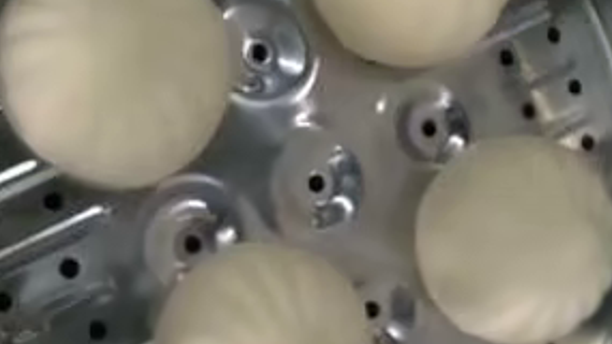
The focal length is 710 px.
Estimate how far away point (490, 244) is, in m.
0.232
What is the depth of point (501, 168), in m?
0.237
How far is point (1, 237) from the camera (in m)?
0.234
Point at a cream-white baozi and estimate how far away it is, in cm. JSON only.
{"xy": [114, 67], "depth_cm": 19.8}
